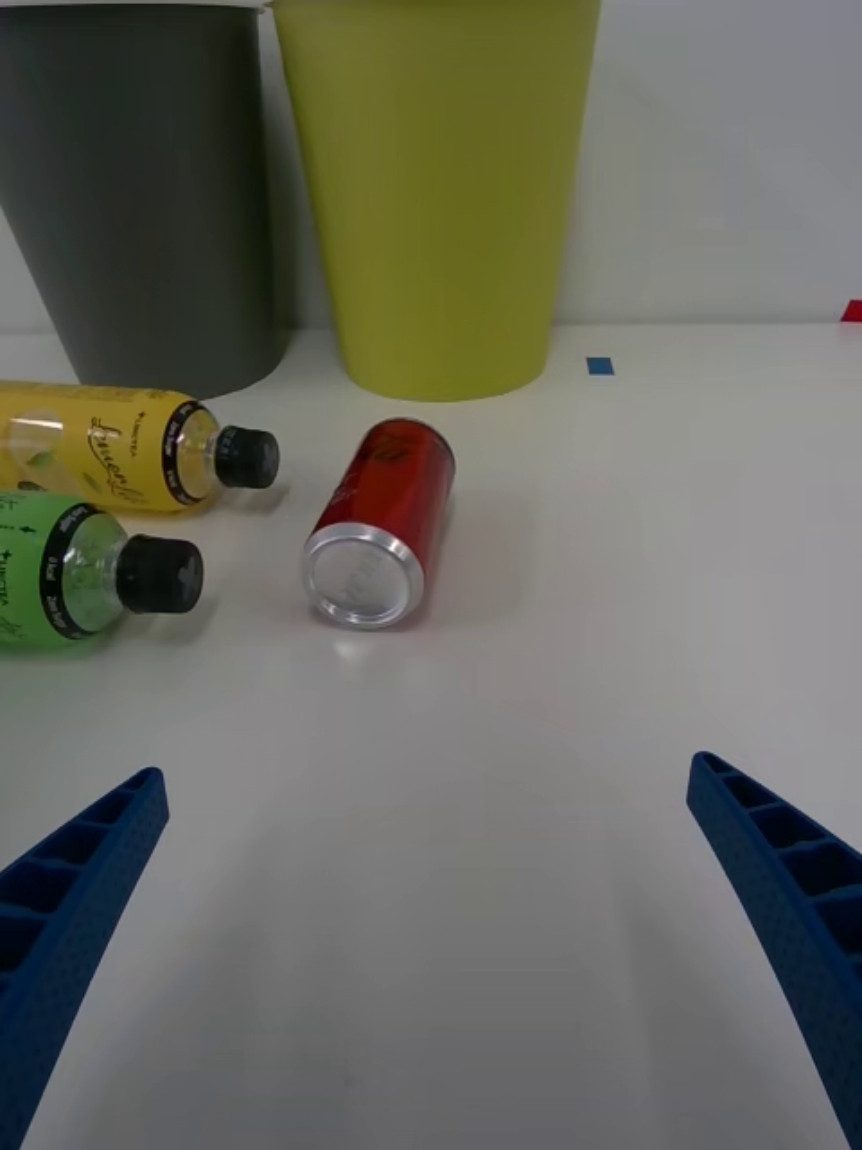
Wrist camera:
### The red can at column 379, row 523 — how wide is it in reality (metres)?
~0.051 metres

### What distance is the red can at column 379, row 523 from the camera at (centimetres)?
~27.5 centimetres

